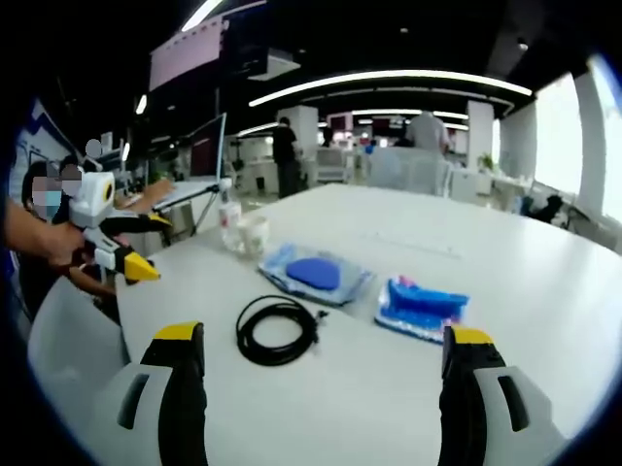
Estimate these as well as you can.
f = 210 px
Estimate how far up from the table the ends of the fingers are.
approx. 0.123 meters
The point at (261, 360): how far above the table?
approx. 0.000 meters
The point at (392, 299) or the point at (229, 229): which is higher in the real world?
the point at (229, 229)
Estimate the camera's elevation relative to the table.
approx. 0.227 meters
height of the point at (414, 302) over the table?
approx. 0.024 meters
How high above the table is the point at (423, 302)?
approx. 0.027 meters
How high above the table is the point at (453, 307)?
approx. 0.031 meters
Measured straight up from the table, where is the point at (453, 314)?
approx. 0.020 meters
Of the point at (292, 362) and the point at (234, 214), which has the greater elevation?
the point at (234, 214)
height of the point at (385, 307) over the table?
approx. 0.018 meters
